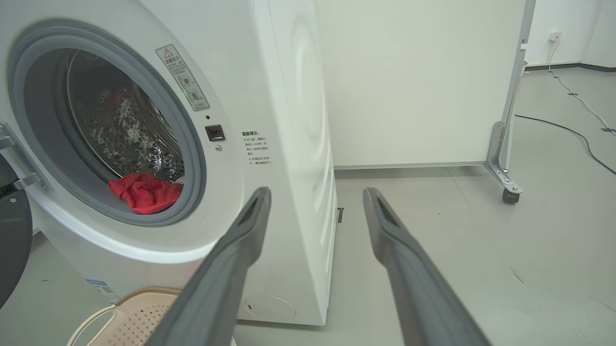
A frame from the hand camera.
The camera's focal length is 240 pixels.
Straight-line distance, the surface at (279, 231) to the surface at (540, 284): 65.9 centimeters.
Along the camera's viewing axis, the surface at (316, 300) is 46.8 centimeters out.
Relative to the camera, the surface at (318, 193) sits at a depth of 51.6 centimeters.
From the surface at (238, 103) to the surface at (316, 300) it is 39.0 centimeters.
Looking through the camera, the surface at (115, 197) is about 46.5 centimeters away.
